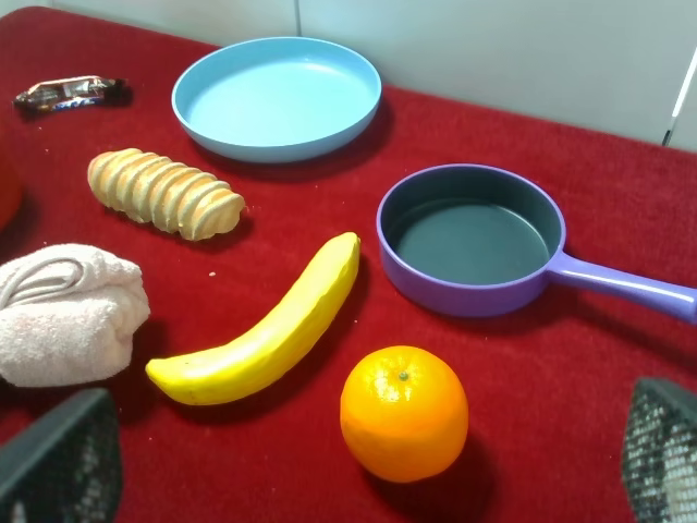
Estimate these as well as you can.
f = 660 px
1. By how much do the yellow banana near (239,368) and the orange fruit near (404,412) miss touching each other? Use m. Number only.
0.062
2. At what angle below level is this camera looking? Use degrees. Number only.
46
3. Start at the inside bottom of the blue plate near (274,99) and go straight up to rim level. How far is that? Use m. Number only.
0.030
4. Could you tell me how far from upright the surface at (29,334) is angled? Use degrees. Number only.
53
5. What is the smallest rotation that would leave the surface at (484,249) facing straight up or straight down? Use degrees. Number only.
2
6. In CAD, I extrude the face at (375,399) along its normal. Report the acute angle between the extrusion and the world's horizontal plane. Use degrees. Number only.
63
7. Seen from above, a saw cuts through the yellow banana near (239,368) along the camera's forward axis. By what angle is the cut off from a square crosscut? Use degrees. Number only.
43
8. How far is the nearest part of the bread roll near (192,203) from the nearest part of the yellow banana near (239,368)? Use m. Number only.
0.087
